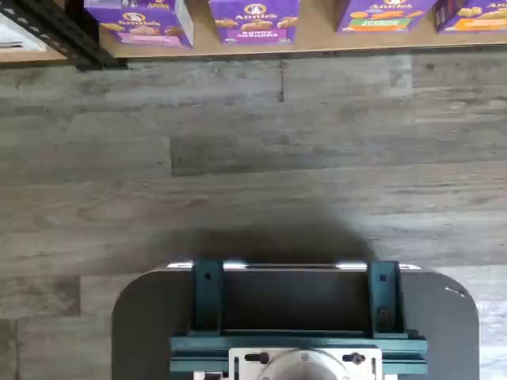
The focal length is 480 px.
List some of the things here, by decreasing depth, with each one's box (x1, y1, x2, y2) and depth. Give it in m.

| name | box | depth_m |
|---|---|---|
| purple snack box | [209, 0, 299, 44] | 0.801 |
| purple snack box | [85, 0, 194, 48] | 0.779 |

